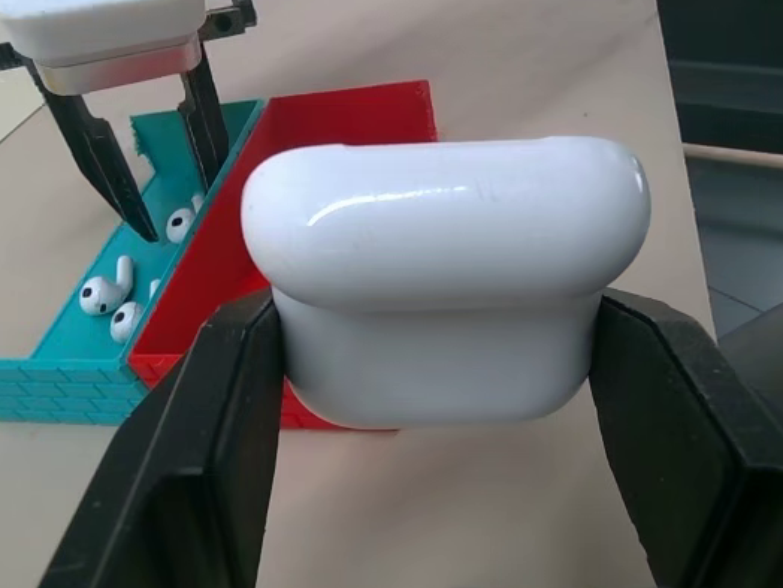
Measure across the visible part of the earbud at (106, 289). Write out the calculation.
Actual span ~ 2.3 cm
Edges: (82, 307), (132, 271)
Span in pixels = sqrt((132 - 82)**2 + (307 - 271)**2) = 62 px
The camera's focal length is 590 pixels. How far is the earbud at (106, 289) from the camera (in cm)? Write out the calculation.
Distance = focal length * actual span / span in pixels = 590 * 2.3 / 62 = 21.9 cm
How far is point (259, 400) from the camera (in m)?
0.078
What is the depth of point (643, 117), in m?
0.241
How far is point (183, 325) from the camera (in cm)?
18.3
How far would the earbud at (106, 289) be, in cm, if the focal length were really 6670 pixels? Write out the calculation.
Distance = focal length * actual span / span in pixels = 6670 * 2.3 / 62 = 247.4 cm
